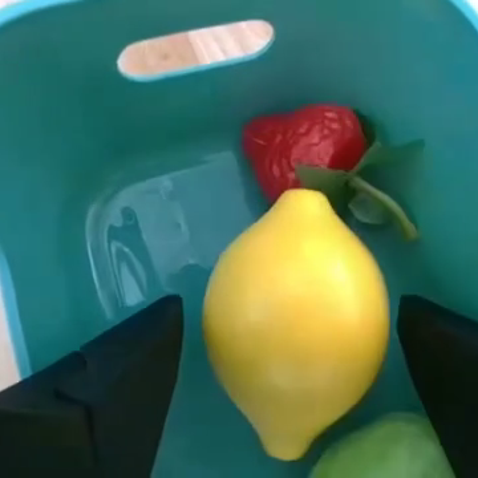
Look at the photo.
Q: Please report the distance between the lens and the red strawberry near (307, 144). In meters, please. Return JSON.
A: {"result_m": 0.108}
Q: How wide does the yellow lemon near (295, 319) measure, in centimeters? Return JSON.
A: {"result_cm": 4.3}
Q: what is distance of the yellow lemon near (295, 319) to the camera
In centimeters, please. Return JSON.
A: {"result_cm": 8.5}
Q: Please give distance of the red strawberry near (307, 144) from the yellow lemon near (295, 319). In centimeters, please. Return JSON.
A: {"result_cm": 4.6}
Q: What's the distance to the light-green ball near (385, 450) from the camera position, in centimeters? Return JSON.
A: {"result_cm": 9.1}
